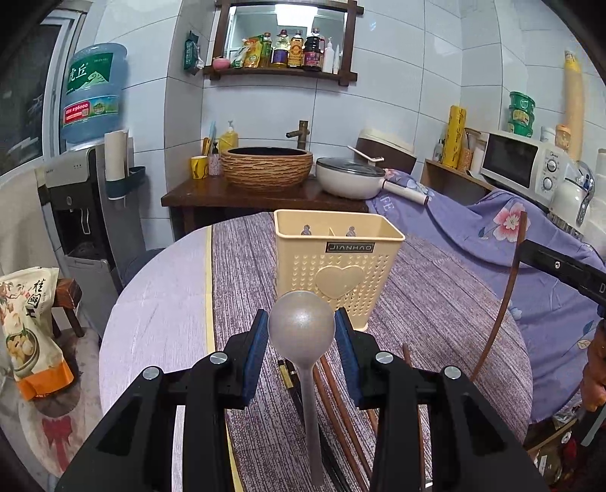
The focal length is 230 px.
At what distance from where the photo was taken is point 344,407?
0.702 feet

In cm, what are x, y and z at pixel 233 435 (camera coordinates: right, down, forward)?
(-7.1, 18.4, 17.5)

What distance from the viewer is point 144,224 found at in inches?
34.14

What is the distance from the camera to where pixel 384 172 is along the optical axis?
0.836 meters

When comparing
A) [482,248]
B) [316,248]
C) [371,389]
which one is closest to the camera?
[371,389]

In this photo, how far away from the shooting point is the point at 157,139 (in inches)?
27.19

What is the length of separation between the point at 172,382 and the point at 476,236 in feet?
3.022

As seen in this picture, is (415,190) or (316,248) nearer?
(316,248)

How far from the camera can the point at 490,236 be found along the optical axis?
2.077 feet

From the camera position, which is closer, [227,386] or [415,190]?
[227,386]

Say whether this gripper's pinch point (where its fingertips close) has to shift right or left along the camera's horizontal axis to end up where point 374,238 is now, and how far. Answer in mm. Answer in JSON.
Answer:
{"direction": "right", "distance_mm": 75}

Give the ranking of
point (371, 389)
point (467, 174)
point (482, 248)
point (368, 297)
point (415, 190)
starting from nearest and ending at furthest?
point (371, 389), point (368, 297), point (482, 248), point (415, 190), point (467, 174)

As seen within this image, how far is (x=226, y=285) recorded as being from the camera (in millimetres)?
379

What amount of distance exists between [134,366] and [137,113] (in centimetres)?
91.9

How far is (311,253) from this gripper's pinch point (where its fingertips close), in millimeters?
109

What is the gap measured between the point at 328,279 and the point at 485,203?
850mm

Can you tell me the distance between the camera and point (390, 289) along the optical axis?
40.8 cm

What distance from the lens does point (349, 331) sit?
9.7cm

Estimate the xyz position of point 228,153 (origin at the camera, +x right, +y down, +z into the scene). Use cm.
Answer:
(-28.2, -38.0, 78.8)

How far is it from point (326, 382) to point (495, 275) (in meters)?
0.688

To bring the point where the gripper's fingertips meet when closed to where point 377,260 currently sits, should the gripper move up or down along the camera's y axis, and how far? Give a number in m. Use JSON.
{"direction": "up", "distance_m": 0.028}

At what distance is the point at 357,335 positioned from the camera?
3.68 inches

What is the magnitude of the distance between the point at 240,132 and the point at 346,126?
21.89 inches

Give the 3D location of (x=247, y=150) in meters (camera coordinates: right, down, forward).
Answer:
(-0.259, -0.489, 0.990)

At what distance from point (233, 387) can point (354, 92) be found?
4.286ft

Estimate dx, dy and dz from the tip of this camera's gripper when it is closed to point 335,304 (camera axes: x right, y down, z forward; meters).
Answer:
(0.041, 0.027, 0.150)

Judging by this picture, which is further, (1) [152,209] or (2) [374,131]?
(2) [374,131]
